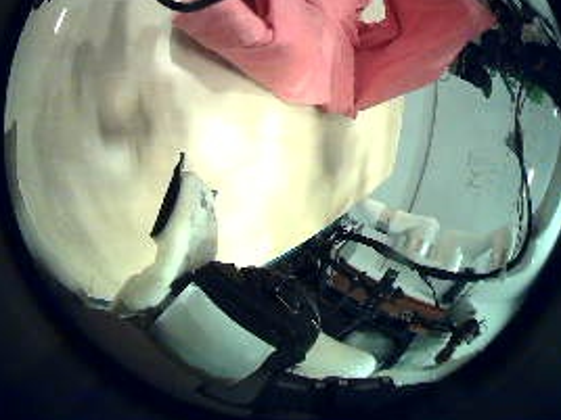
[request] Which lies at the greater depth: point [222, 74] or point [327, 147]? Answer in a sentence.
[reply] I'd go with point [327, 147].
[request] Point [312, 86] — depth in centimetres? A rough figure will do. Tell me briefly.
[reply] Estimated at 15 cm.
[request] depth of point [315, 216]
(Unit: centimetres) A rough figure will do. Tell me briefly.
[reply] Roughly 35 cm from the viewpoint.
